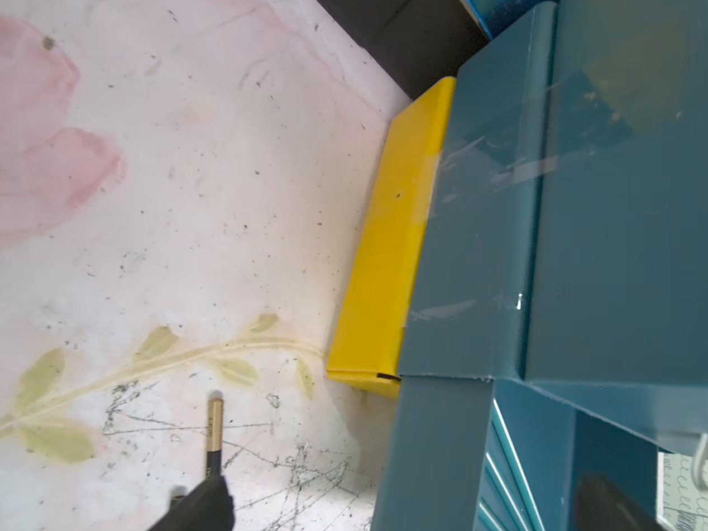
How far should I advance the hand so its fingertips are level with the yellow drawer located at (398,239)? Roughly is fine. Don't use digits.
six inches

